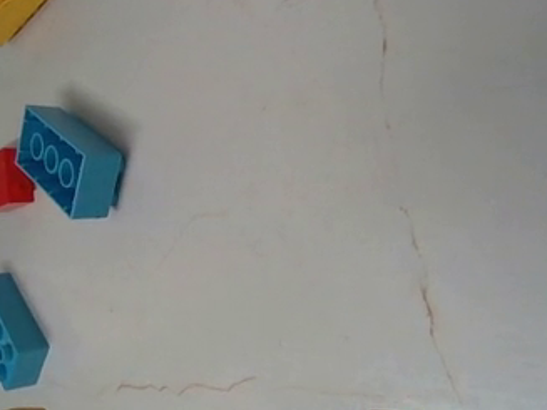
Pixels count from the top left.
The cream tabletop at pixel <534, 72> appears at a camera distance of 6.5 in.
In this image, the depth of the surface at <52, 276> is roughly 13.6 in.
The distance from the camera to the surface at <4, 161> is 13.7 in.
As for the surface at <154, 91> and the surface at <459, 382>, the farther away is the surface at <154, 91>.
In this image, the depth of the surface at <519, 151> is roughly 6.7 in.
The distance between the camera and the surface at <422, 256> comes out to 7.4 in.
The straight-line distance between the surface at <52, 276> and the cream tabletop at pixel <534, 72> is 10.4 in.
The surface at <306, 72> has a depth from the camera of 8.5 in.
